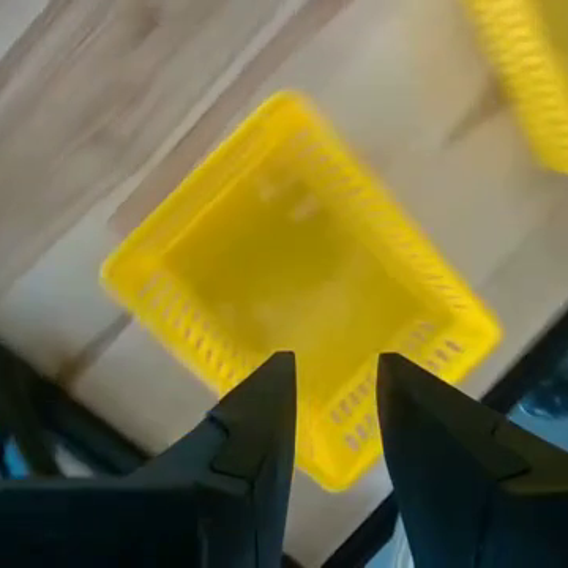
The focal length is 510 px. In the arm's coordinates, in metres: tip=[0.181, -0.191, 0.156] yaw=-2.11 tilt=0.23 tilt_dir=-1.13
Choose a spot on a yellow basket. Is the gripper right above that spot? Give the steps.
Yellow basket: at (275, 261)
Where the gripper would land: (276, 273)
Gap right in the image ≈ -0.001 m
Gap up in the image ≈ 0.007 m
Image right, in the arm's axes = (cos(yaw), sin(yaw)) = (cos(-2.11), sin(-2.11)) = (-0.513, -0.858)
Image up, in the arm's axes = (-sin(yaw), cos(yaw)) = (0.858, -0.513)
Move = gap right × image right + gap up × image up = -0.001 × (-0.513, -0.858) + 0.007 × (0.858, -0.513) = (0.007, -0.003) m
Target = tip + move = (0.181, -0.191) + (0.007, -0.003) = (0.188, -0.194) m
Length of the move = √(0.007² + (-0.003)²) = 0.008 m
Lined up (within 0.02 m)? 0.008 < 0.02, so yes
